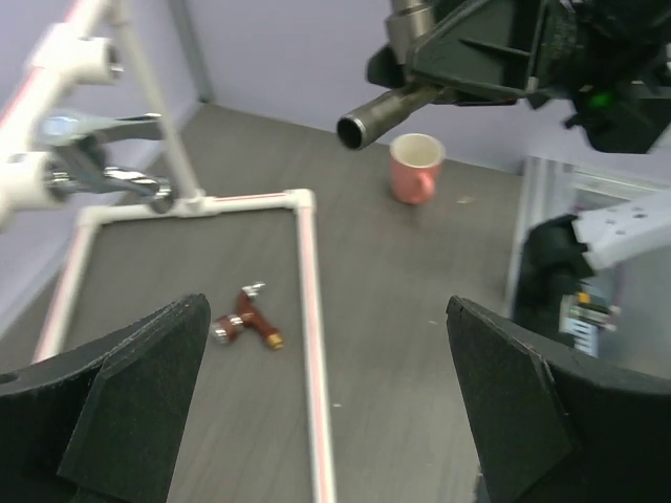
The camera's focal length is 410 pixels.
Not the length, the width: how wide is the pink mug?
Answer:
Approximately 3.2 inches
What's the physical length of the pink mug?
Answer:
Approximately 4.6 inches
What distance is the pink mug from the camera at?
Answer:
Approximately 28.3 inches
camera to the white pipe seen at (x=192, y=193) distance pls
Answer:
Approximately 27.0 inches
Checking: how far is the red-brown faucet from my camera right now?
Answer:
Approximately 22.6 inches
